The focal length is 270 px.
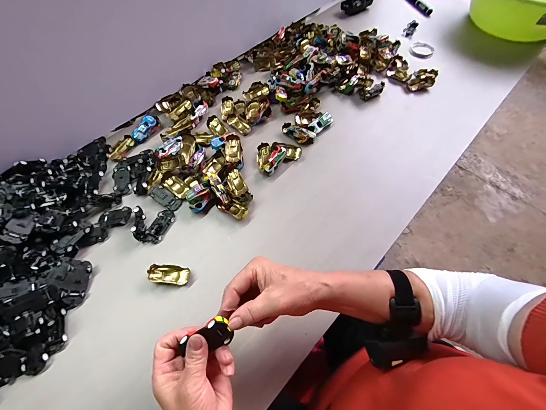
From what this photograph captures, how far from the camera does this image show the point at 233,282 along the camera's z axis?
30.8 cm

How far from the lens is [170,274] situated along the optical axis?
17.04 inches

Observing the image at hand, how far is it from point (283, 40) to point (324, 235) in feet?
1.902

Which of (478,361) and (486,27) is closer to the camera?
(478,361)

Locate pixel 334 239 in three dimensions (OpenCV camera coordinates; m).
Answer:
(0.120, 0.066, 0.519)

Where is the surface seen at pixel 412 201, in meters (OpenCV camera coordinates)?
(0.276, -0.007, 0.531)

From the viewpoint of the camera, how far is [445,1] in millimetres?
827

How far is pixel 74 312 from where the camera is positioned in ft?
1.342

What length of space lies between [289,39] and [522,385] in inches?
32.55

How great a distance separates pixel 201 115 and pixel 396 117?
0.442 m

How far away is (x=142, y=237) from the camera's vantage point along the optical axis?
1.528 feet

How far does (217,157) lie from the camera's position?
53.0 centimetres

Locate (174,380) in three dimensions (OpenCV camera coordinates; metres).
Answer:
(-0.103, 0.184, 0.281)

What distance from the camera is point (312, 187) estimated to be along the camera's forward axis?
54.4 centimetres

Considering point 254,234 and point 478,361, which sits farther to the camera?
point 254,234

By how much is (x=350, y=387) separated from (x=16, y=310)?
466 millimetres

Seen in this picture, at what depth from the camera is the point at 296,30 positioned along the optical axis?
0.766 m

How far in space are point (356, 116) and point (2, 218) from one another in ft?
2.225

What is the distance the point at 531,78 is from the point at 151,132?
2585 mm

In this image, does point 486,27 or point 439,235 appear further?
point 439,235

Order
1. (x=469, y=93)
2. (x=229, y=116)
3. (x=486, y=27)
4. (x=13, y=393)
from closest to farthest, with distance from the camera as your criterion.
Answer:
(x=13, y=393)
(x=229, y=116)
(x=469, y=93)
(x=486, y=27)

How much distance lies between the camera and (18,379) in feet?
1.200

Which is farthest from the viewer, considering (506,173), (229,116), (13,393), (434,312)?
(506,173)
